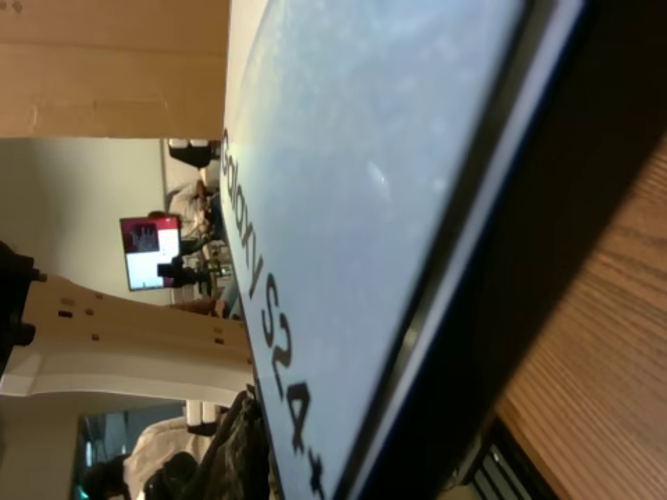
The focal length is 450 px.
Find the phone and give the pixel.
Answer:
(361, 181)

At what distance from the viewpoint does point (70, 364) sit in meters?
0.257

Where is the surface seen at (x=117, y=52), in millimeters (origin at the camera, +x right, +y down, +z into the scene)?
(-342, -314, 676)

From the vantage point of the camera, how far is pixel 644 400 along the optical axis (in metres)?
0.261

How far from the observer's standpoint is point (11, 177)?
326.7cm

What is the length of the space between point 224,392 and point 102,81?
0.599 metres

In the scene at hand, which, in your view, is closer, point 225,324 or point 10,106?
point 225,324

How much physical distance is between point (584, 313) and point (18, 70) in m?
0.789

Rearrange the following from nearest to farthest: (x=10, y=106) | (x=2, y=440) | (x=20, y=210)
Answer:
(x=10, y=106) → (x=20, y=210) → (x=2, y=440)

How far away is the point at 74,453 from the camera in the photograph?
371.8cm

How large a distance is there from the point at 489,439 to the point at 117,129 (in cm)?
70.1

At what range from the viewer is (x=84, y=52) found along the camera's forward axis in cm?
65.8

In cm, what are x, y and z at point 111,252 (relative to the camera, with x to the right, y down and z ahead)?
(-183.8, 1.8, 355.7)

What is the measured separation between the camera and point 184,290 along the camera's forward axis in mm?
2531

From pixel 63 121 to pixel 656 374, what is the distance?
0.801 metres

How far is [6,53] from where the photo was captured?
62.2cm

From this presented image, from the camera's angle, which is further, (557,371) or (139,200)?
(139,200)

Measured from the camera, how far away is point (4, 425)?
362.0 cm
